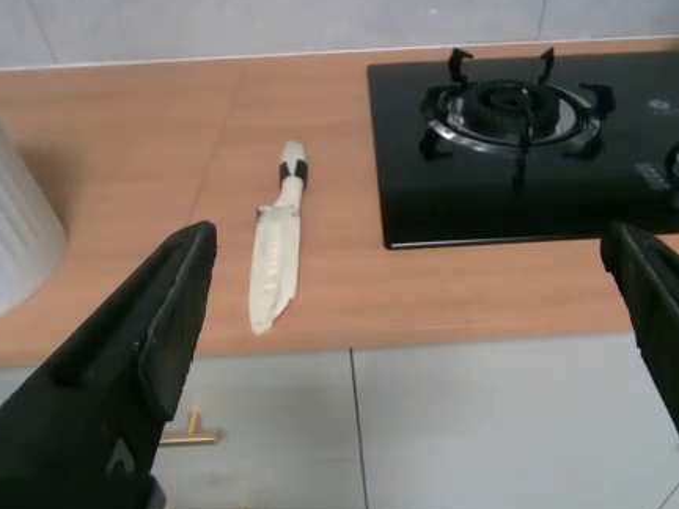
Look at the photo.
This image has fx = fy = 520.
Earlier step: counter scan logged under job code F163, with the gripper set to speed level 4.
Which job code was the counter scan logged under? The counter scan was logged under job code F163.
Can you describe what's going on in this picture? A gripper's two dark fingers reach in over a kitchen counter with pale cabinet fronts below it. A whitish knife-shaped object with a black band lies on the counter, to the left of a glossy black gas hob. Part of a white, ribbed object shows at the left edge.
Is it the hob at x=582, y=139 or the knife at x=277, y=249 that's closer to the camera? The knife
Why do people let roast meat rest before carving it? Resting lets the juices settle back through the meat, so less runs out when it is carved.
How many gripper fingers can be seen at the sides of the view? Two fingers
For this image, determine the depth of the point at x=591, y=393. 17.1 in
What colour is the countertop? The countertop is a light orange-brown, like wood.
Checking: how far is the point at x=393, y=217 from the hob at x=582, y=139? 9.4 in
